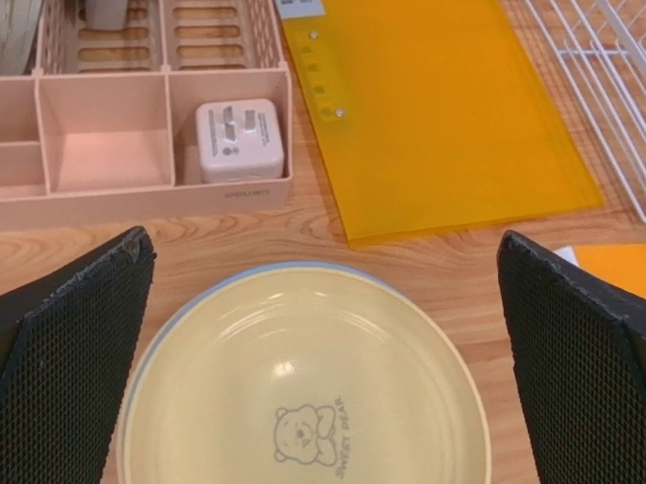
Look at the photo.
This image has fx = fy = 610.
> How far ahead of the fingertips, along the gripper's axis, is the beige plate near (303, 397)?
About 56 millimeters.
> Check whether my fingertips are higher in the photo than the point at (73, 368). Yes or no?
Yes.
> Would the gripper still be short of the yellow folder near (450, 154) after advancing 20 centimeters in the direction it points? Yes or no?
Yes.
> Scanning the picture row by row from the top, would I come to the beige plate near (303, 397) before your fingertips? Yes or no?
No.
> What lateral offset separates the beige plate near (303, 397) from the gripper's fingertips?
15 millimeters to the left.
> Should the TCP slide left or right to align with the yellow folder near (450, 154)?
Right.
